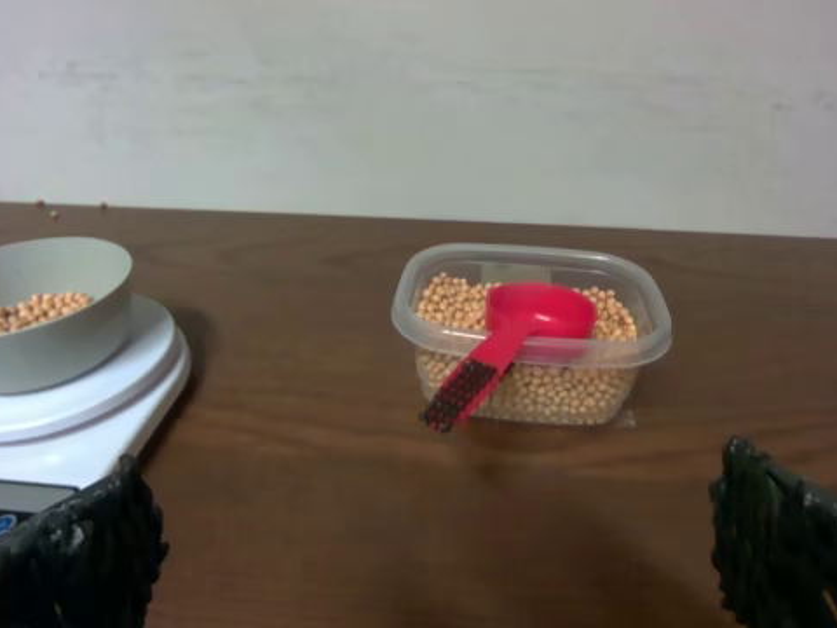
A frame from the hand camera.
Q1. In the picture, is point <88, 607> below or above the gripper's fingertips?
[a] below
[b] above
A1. [a]

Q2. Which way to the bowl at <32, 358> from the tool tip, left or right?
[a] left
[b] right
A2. [a]

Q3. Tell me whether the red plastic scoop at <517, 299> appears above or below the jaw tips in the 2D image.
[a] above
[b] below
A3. [a]

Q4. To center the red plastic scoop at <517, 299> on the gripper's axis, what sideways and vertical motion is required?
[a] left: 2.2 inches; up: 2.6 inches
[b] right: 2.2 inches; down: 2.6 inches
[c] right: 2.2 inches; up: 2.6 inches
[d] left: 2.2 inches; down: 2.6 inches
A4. [b]

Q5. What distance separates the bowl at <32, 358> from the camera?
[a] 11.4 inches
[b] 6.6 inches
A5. [a]

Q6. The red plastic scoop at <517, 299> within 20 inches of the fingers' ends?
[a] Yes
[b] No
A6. [a]

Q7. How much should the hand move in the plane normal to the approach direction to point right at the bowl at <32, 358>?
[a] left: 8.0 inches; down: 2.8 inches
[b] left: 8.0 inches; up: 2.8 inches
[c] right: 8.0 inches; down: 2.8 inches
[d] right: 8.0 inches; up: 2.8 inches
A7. [a]

